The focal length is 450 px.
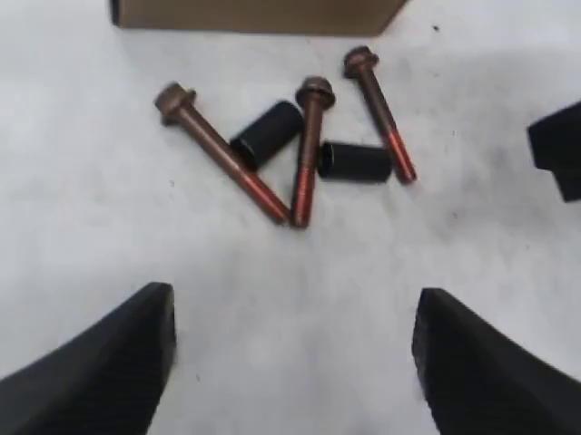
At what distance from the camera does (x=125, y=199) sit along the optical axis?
18.2 centimetres

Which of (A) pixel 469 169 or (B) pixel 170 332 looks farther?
(A) pixel 469 169

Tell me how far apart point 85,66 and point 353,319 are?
0.16 m

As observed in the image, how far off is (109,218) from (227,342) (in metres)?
0.07

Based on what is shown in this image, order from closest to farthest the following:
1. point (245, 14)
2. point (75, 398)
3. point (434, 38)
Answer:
point (75, 398) < point (245, 14) < point (434, 38)

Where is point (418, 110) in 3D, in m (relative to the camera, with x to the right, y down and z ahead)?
(0.073, -0.051, 0.259)

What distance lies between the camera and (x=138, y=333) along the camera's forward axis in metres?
0.09

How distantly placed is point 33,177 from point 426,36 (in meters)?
0.23

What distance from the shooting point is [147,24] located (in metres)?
0.21

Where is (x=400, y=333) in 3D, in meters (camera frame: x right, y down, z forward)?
(0.050, 0.062, 0.205)

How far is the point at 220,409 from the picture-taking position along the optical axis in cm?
16.8

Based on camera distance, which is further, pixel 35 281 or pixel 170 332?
pixel 35 281

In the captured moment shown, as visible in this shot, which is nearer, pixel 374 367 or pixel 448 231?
pixel 374 367

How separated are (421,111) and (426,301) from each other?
0.17 m

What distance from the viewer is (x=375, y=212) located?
0.733 ft

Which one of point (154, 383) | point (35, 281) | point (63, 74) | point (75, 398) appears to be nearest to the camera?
point (75, 398)

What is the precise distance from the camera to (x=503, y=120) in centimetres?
28.2

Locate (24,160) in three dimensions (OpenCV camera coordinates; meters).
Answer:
(-0.103, -0.014, 0.174)

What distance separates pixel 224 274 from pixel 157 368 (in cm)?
8.1

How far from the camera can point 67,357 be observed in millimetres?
79

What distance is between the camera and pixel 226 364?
174 millimetres

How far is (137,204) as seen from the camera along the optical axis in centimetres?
18.3

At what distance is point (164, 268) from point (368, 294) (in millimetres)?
91
